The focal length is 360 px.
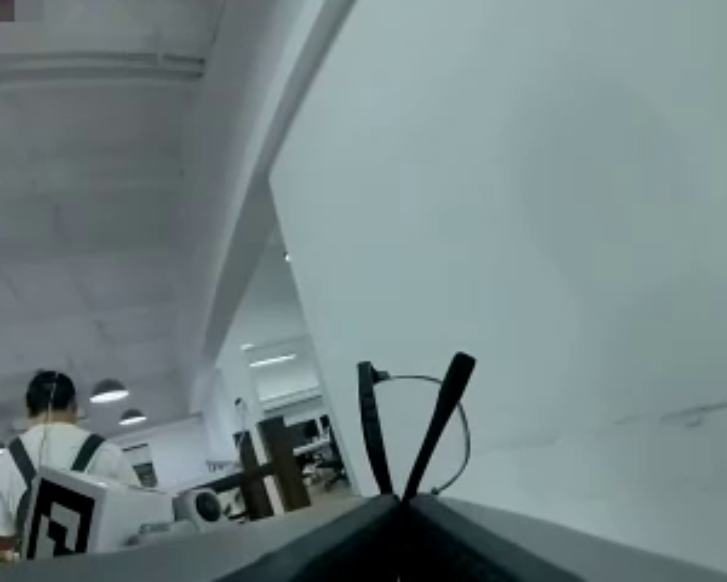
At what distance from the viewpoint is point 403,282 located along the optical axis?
78.6 centimetres

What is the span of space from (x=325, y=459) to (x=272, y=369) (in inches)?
57.64

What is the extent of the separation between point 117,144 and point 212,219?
1.367 metres

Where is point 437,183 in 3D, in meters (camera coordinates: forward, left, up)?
(0.665, -0.136, 0.203)

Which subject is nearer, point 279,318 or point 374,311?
point 374,311

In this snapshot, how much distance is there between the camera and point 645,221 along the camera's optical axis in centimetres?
36.7

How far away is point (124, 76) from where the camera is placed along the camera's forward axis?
1978mm

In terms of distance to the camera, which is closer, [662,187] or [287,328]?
[662,187]

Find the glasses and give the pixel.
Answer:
[444,408]

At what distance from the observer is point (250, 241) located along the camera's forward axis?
1917mm

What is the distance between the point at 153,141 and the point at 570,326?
3.381m

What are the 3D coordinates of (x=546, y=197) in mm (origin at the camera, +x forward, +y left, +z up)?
(481, -260, 138)

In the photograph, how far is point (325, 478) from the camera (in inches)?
189.57

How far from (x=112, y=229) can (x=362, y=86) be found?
3.795 meters

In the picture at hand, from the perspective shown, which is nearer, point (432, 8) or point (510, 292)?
point (510, 292)

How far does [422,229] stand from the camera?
2.341ft

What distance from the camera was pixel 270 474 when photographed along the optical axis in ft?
6.797

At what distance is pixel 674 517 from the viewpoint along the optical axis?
33.2 cm
